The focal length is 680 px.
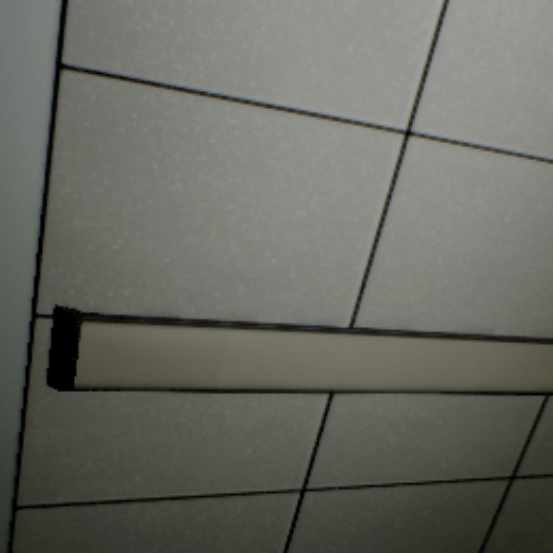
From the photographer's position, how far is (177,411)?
163 cm

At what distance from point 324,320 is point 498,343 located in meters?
0.56

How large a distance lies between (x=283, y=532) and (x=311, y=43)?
4.23 ft

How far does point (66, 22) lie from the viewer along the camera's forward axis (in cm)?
128

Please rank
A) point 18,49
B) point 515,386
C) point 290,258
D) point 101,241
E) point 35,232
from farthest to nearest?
point 515,386
point 290,258
point 101,241
point 35,232
point 18,49

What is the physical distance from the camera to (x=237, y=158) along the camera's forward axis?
151 centimetres

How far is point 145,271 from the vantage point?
1487mm

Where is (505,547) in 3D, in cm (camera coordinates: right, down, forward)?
(81, 98, 244)

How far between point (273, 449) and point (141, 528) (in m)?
0.41

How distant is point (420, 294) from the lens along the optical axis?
6.15ft

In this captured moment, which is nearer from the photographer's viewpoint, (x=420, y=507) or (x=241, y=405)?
(x=241, y=405)

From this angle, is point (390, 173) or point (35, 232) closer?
point (35, 232)

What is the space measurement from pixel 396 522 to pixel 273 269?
3.32 feet

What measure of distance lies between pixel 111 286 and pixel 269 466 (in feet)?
2.31

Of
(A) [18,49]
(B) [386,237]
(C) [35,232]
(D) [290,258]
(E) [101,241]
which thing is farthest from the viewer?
(B) [386,237]

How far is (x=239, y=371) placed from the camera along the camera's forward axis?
163 cm

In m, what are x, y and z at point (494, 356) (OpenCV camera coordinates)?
(0.61, 0.24, 2.02)

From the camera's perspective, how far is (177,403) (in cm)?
162

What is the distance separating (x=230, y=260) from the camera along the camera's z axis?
1579 millimetres

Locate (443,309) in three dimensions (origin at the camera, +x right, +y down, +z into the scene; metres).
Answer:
(0.44, 0.10, 1.93)

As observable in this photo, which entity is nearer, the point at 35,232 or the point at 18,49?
the point at 18,49

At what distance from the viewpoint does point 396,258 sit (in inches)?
70.9

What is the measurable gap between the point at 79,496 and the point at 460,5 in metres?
1.42
